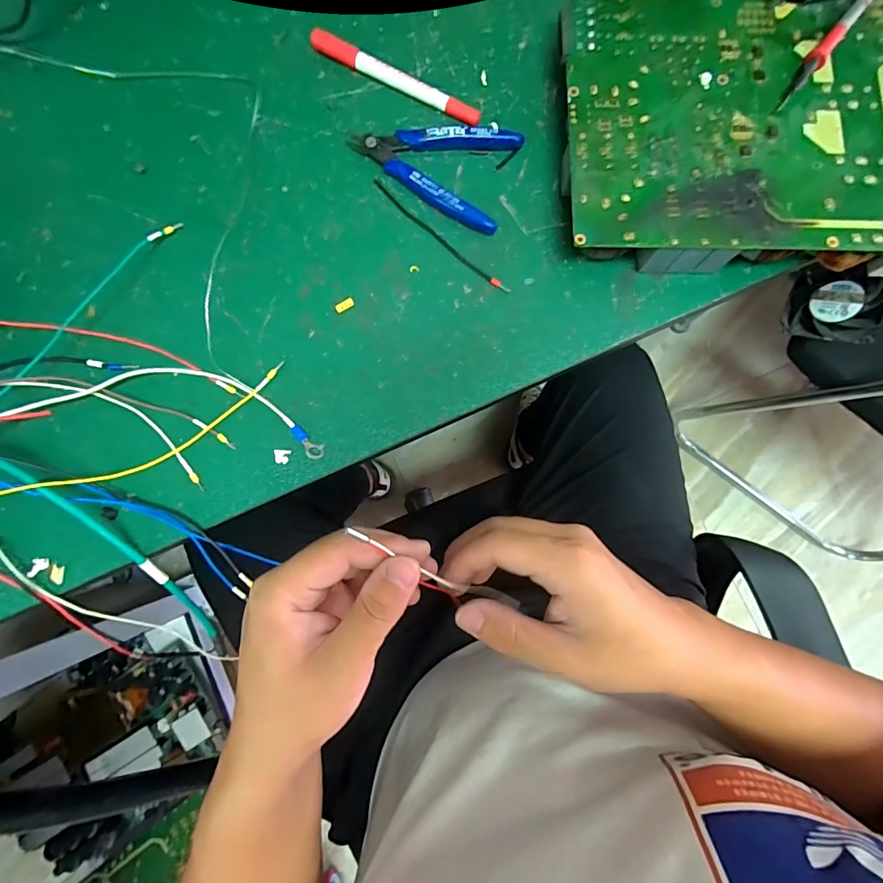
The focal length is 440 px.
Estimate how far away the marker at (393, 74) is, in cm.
32.6
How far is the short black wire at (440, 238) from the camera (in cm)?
31.8
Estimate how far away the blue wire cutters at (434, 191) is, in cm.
32.0
